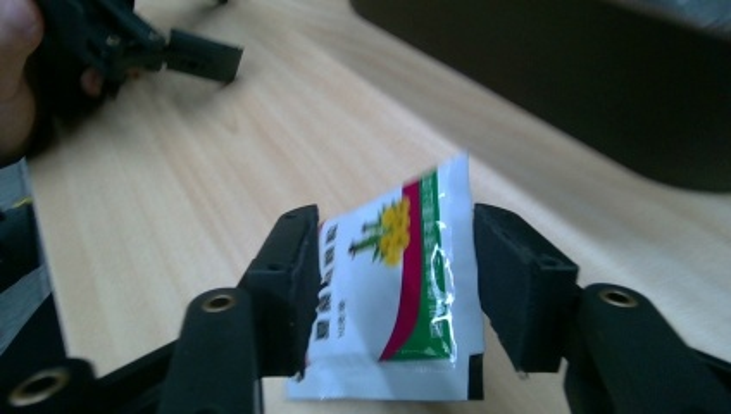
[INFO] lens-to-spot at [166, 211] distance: 20 centimetres.
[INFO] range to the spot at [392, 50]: 21 centimetres.
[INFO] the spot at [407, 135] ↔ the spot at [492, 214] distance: 10 centimetres.
